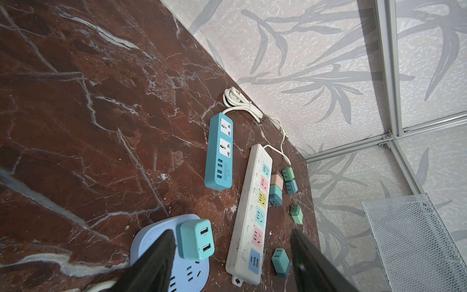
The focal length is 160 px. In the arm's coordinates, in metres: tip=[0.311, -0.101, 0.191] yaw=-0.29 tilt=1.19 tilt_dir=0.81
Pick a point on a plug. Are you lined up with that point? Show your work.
Plug: pixel (197, 242)
Spot straight below the gripper: (116, 243)
Offset right in the picture ≈ 0.063 m
Offset up in the picture ≈ 0.000 m
Picture right, in the arm's axes = (cos(yaw), sin(yaw)) = (cos(-0.29), sin(-0.29)) = (0.958, -0.286)
Picture up, in the arm's axes = (-sin(yaw), cos(yaw)) = (0.286, 0.958)
Move = offset right × picture right + offset up × picture up = 0.063 × (0.958, -0.286) + 0.000 × (0.286, 0.958) = (0.060, -0.018) m
New position = tip + move = (0.311, -0.101) + (0.060, -0.018) = (0.371, -0.119) m
Distance to move = √(0.060² + (-0.018)²) = 0.063 m
Lined up (within 0.02 m)? 0.063 ≥ 0.02, so no
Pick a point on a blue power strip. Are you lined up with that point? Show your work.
Blue power strip: pixel (218, 173)
Spot straight below the gripper: (116, 243)
Offset right in the picture ≈ 0.131 m
Offset up in the picture ≈ 0.109 m
Picture right, in the arm's axes = (cos(yaw), sin(yaw)) = (cos(-0.29), sin(-0.29)) = (0.958, -0.286)
Picture up, in the arm's axes = (-sin(yaw), cos(yaw)) = (0.286, 0.958)
Move = offset right × picture right + offset up × picture up = 0.131 × (0.958, -0.286) + 0.109 × (0.286, 0.958) = (0.157, 0.067) m
New position = tip + move = (0.311, -0.101) + (0.157, 0.067) = (0.468, -0.034) m
Distance to move = √(0.157² + 0.067²) = 0.171 m
Lined up (within 0.02 m)? 0.171 ≥ 0.02, so no
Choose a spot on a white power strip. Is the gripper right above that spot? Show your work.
White power strip: pixel (244, 264)
Spot straight below the gripper: (116, 243)
Offset right in the picture ≈ 0.212 m
Offset up in the picture ≈ -0.033 m
Picture right, in the arm's axes = (cos(yaw), sin(yaw)) = (cos(-0.29), sin(-0.29)) = (0.958, -0.286)
Picture up, in the arm's axes = (-sin(yaw), cos(yaw)) = (0.286, 0.958)
Move = offset right × picture right + offset up × picture up = 0.212 × (0.958, -0.286) + (-0.033) × (0.286, 0.958) = (0.194, -0.092) m
New position = tip + move = (0.311, -0.101) + (0.194, -0.092) = (0.505, -0.193) m
Distance to move = √(0.194² + (-0.092)²) = 0.215 m
Lined up (within 0.02 m)? 0.215 ≥ 0.02, so no
